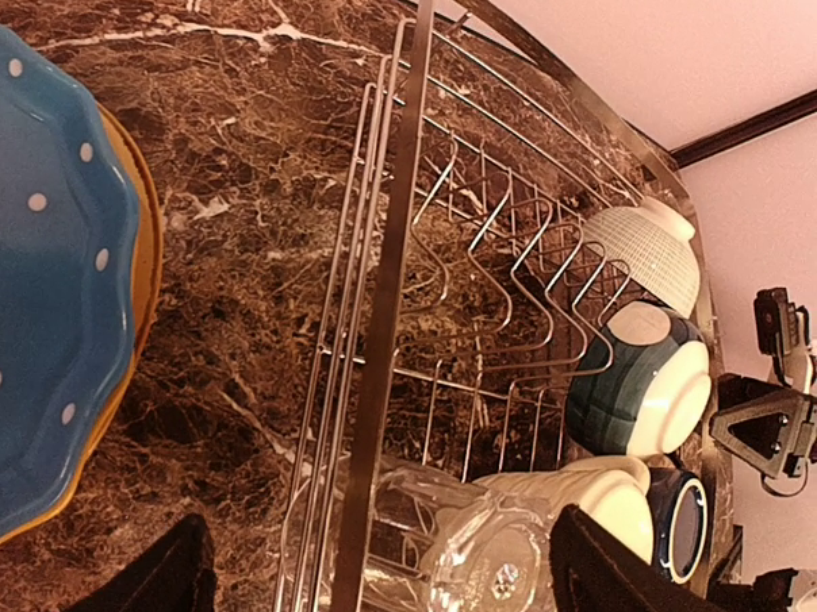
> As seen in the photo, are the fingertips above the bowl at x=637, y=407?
No.
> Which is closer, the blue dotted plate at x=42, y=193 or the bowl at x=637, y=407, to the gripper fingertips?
The blue dotted plate is closer.
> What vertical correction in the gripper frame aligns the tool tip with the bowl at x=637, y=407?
Move 6.5 cm down.
